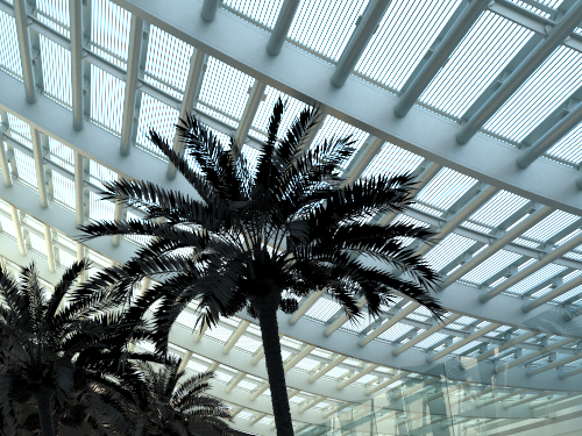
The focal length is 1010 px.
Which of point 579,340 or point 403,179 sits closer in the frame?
point 579,340

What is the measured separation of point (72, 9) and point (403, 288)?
635cm

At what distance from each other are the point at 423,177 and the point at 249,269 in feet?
11.7

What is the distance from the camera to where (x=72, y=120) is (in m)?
20.4

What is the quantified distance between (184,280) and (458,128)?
14.5ft

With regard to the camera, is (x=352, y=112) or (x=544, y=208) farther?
(x=544, y=208)

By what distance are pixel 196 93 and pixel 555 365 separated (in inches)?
383

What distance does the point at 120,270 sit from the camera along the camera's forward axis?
552 inches

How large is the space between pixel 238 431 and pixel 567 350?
36.8 meters

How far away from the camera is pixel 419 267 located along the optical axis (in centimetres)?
1453

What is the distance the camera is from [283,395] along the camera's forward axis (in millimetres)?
13966

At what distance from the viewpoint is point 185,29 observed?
14693mm

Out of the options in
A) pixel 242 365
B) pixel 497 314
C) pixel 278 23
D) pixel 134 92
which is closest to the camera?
pixel 278 23

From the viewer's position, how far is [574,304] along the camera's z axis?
26.8 feet

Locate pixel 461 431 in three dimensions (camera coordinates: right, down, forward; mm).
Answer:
(1813, 2213, 10581)

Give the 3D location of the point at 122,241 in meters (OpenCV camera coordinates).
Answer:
(-4.18, 0.60, 26.16)

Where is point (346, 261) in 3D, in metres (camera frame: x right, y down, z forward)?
(0.71, 0.55, 13.41)

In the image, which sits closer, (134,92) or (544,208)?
(544,208)

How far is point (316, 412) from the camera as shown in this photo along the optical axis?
38.2 m

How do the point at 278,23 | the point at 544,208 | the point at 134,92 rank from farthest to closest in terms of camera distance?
the point at 134,92, the point at 544,208, the point at 278,23

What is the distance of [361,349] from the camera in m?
26.5

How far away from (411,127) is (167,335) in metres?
4.66

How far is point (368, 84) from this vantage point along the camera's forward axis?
15.0 m
